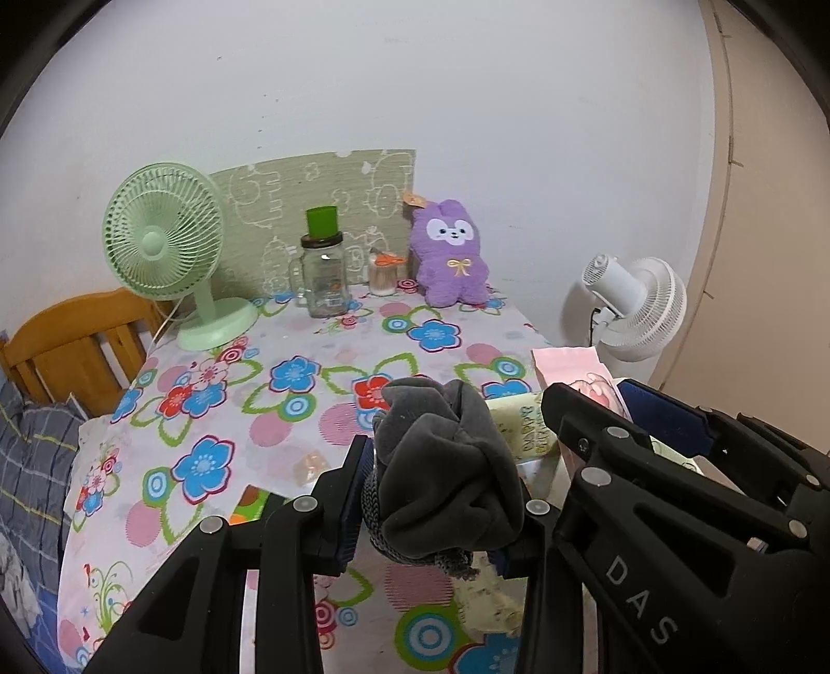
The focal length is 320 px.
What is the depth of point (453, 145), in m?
0.535
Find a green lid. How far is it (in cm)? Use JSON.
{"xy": [321, 219], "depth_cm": 45.2}
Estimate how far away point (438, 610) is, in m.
0.189
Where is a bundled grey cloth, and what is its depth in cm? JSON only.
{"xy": [442, 494], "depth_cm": 6.8}
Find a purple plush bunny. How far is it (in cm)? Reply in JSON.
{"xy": [445, 242], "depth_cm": 54.7}
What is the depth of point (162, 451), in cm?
28.7
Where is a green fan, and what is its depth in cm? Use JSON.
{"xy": [162, 223], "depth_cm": 29.3}
